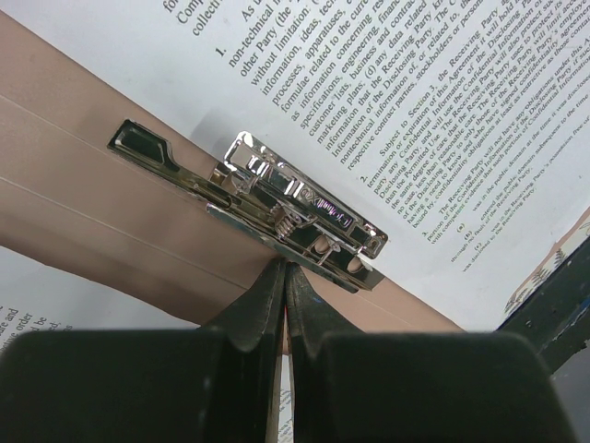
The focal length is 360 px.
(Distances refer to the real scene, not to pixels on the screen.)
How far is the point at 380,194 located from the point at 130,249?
10.1 centimetres

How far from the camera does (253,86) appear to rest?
116mm

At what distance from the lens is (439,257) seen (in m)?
0.19

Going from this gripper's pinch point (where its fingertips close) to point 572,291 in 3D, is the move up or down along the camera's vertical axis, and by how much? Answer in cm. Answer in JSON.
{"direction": "down", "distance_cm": 3.0}

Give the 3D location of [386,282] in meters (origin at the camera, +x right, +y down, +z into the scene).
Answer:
(0.050, 0.029, 0.181)

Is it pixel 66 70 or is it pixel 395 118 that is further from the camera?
pixel 395 118

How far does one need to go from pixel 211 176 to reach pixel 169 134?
18 millimetres

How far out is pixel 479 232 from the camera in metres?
0.19

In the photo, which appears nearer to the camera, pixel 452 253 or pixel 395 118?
pixel 395 118

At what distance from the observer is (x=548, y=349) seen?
11.44 inches

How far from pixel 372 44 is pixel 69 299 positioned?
138mm

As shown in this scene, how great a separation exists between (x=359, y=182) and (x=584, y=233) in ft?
0.60

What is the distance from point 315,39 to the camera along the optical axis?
0.380 feet

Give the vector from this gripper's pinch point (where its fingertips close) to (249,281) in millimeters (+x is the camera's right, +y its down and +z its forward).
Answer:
(-15, 5, 1)

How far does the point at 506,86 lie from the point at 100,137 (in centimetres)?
15.9

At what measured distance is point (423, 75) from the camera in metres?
0.14

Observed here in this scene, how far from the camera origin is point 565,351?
11.92 inches

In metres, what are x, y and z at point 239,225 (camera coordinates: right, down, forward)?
(-0.016, 0.000, 0.123)

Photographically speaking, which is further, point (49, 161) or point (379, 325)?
point (379, 325)

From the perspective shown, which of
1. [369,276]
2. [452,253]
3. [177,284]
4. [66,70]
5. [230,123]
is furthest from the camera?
[452,253]

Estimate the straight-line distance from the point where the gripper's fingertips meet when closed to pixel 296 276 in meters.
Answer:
0.03

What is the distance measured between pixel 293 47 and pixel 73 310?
11.9 centimetres

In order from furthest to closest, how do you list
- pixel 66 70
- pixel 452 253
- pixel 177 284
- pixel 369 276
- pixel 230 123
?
pixel 452 253
pixel 369 276
pixel 177 284
pixel 230 123
pixel 66 70

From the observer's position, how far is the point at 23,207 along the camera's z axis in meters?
0.11

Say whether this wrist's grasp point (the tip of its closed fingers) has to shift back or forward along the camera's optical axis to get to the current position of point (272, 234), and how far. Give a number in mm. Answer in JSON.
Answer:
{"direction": "back", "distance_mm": 20}

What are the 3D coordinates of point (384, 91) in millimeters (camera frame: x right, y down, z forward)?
(36, -49, 133)

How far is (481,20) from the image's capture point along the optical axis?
134 millimetres
